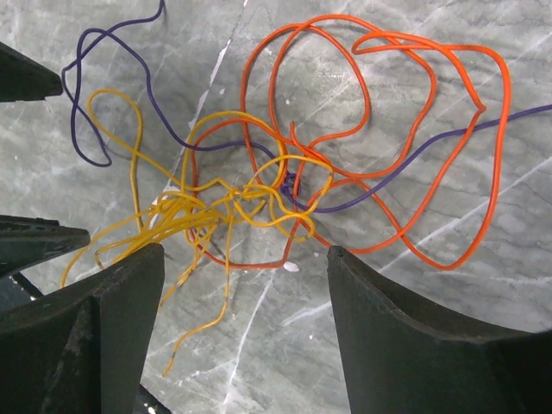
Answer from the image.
Please identify which of the spot at [486, 190] and the spot at [40, 187] is nearest the camera.
the spot at [486, 190]
Which is further off, the spot at [310, 82] or the spot at [88, 199]?
the spot at [88, 199]
what is distance of the spot at [379, 284] to the camera
Measure in cm. No need to be exact.
10 centimeters
What is the depth value of the spot at [150, 391]? Measure in cm. No need to be exact.
24 centimeters
What distance is the spot at [219, 37] from the camera at? Measure in cm. No need to be exact.
19 centimeters
Measure how far the spot at [219, 37] and the spot at [379, 284] are from each other. Measure in cm. No need to be exact.
15 centimeters
